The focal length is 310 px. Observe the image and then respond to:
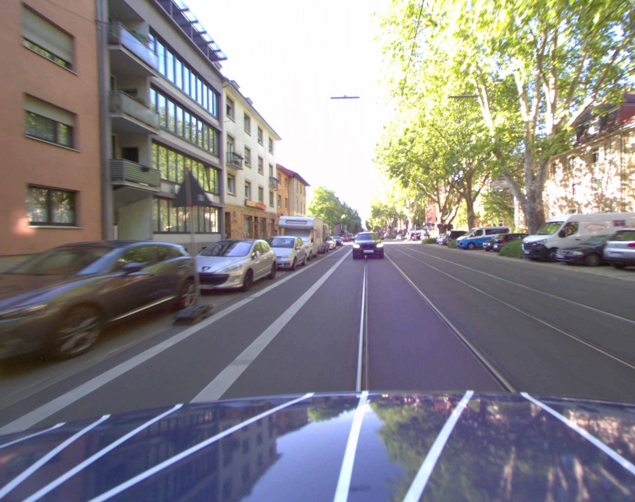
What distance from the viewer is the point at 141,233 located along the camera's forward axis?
16.6 meters

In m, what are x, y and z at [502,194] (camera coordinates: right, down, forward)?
(30.26, -9.11, 45.95)

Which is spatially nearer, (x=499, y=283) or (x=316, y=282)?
(x=499, y=283)

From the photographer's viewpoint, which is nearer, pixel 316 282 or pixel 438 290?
pixel 438 290

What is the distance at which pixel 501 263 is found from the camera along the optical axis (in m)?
15.9

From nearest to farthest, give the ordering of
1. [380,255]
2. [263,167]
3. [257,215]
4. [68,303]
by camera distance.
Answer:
[68,303] < [380,255] < [257,215] < [263,167]

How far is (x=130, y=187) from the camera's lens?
14688 millimetres

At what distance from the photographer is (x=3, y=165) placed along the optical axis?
10.7 metres

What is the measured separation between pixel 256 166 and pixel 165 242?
15.8 meters

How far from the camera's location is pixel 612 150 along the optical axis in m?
23.6

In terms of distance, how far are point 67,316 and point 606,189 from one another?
36.5 metres

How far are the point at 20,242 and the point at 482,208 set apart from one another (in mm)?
50553

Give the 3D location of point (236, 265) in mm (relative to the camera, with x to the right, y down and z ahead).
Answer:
(-2181, 406, 9280)

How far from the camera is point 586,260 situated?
37.5 feet

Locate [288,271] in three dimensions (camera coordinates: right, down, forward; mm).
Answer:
(-1265, 938, 15404)

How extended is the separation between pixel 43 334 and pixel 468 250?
28.1 metres

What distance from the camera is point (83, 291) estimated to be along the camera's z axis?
4.98 metres

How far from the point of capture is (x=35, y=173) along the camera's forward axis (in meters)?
11.6

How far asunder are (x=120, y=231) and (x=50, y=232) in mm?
4746

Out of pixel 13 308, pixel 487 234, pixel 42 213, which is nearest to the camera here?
pixel 13 308

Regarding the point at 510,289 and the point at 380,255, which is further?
the point at 380,255

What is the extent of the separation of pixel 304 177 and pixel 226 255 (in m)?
36.7

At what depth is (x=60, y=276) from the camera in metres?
5.97
